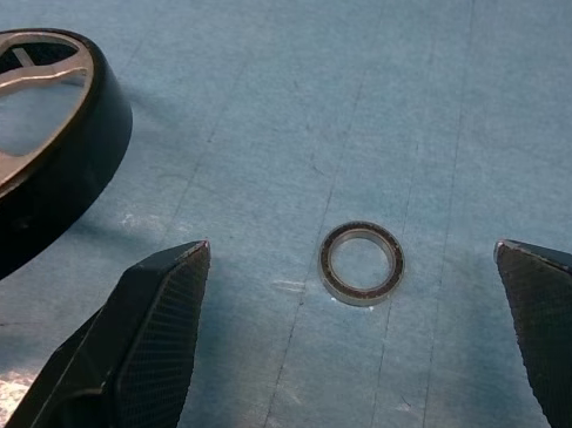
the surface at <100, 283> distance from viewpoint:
12 centimetres
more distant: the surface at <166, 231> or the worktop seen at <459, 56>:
The worktop seen at <459, 56>
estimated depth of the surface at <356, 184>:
14 centimetres
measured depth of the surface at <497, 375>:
11 centimetres
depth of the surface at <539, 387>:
8 centimetres
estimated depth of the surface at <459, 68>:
17 centimetres
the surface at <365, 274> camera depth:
12 centimetres
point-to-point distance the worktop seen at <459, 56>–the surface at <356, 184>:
7 centimetres
